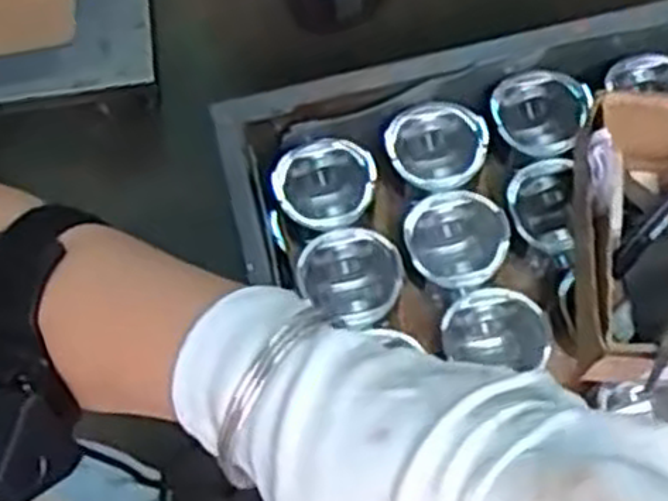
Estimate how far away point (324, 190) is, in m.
0.819
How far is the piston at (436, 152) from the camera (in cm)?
85.7
